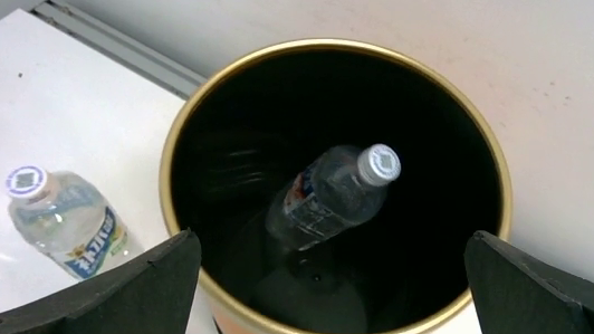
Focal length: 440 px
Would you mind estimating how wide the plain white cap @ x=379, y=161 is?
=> 3.1 cm
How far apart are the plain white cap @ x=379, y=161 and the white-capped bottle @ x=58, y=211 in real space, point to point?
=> 25.3 cm
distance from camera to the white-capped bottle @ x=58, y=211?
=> 34.0 cm
